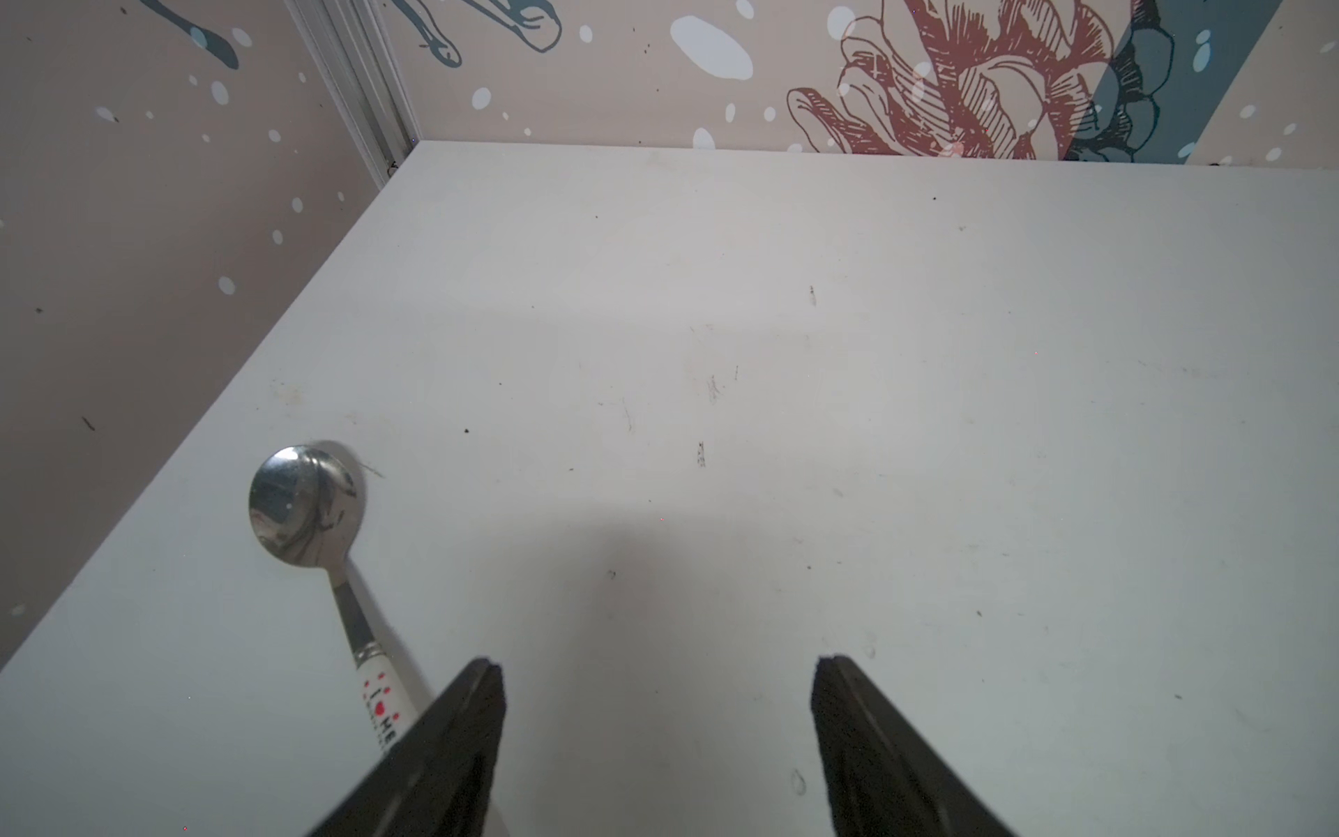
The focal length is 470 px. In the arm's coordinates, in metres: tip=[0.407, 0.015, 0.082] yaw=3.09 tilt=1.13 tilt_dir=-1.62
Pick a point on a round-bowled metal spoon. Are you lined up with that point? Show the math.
Round-bowled metal spoon: at (304, 507)
Spot straight below the gripper: (668, 721)
Gap right in the picture ≈ -0.142 m
Gap up in the picture ≈ 0.066 m
Picture right, in the arm's axes = (cos(yaw), sin(yaw)) = (cos(3.09), sin(3.09)) = (-0.999, 0.052)
Picture up, in the arm's axes = (-sin(yaw), cos(yaw)) = (-0.052, -0.999)
Move = gap right * picture right + gap up * picture up = -0.142 * (-0.999, 0.052) + 0.066 * (-0.052, -0.999) = (0.138, -0.073) m
Target = tip + move = (0.407, 0.015) + (0.138, -0.073) = (0.545, -0.058) m
Distance to move = sqrt(0.138^2 + (-0.073)^2) = 0.156 m
Lined up (within 0.02 m)? 0.156 >= 0.02, so no
